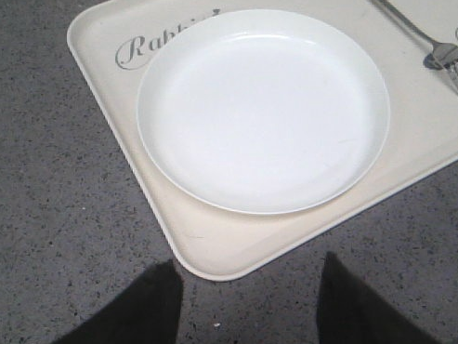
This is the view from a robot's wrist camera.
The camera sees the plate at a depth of 35.5 centimeters.
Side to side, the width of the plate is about 18.5 centimeters.
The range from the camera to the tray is 34.7 centimeters.
